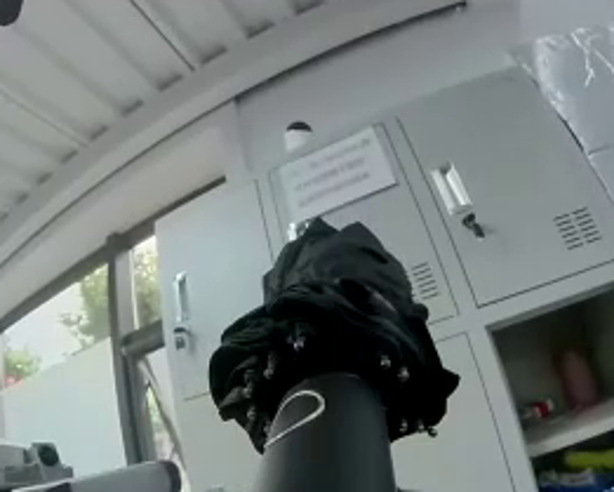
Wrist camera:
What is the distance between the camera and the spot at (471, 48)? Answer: 1.30 m.
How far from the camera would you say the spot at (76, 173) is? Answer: 1.76 m.
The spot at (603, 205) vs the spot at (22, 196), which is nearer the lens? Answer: The spot at (603, 205).
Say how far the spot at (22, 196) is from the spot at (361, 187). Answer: 2.24 m.
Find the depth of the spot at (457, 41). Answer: 1.34 m.
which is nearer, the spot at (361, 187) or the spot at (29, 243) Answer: The spot at (361, 187).
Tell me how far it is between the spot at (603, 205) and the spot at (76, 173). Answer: 2.16 m.
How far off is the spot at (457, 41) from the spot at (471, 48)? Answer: 0.07 m.
